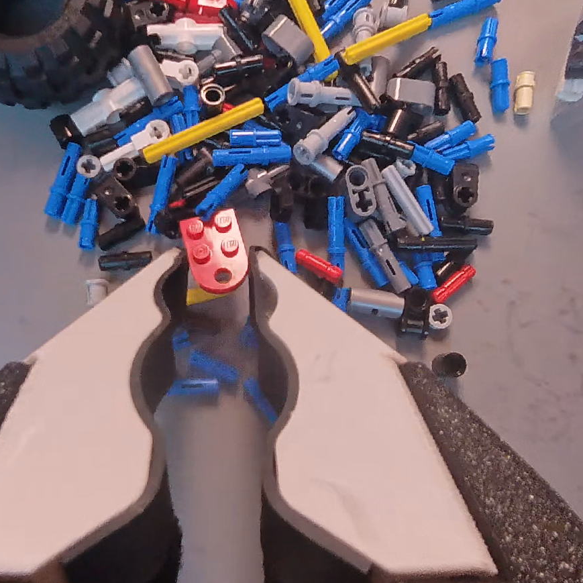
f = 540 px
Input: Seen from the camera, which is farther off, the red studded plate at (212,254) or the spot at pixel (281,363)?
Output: red studded plate at (212,254)
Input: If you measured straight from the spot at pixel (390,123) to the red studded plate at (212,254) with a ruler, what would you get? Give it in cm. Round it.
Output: 7
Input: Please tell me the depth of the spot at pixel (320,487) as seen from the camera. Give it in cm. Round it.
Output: 7
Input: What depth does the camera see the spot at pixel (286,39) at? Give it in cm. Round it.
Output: 17
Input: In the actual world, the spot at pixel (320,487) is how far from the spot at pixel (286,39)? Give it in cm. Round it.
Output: 14
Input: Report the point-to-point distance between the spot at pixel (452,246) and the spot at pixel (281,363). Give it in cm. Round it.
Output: 8
